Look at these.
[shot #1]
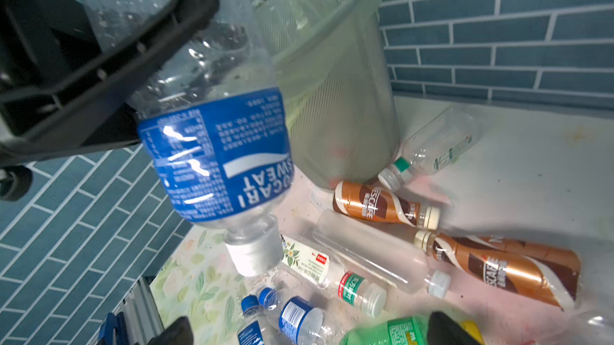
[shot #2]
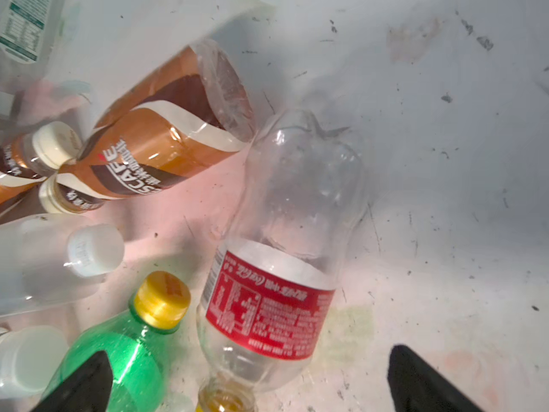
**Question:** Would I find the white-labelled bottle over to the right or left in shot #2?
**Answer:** Left.

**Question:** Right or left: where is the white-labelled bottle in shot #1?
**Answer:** Right.

